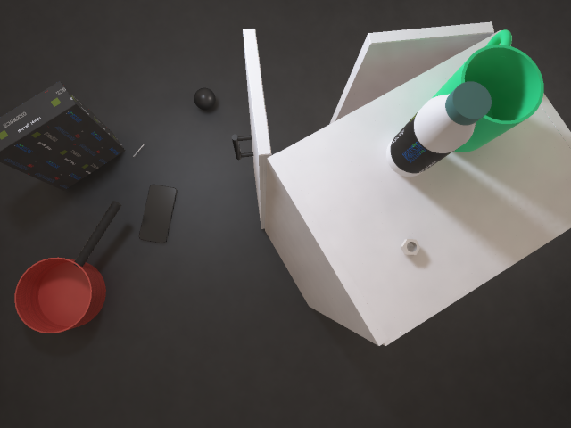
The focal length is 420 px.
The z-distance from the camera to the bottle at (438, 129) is 34.3 centimeters.
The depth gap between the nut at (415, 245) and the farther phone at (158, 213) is 64.3 centimeters.
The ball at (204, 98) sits 108.5 centimeters from the camera.
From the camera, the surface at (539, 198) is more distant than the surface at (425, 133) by 10.2 centimeters.
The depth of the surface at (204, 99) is 108.5 centimeters.
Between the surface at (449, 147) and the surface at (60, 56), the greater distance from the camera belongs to the surface at (60, 56).
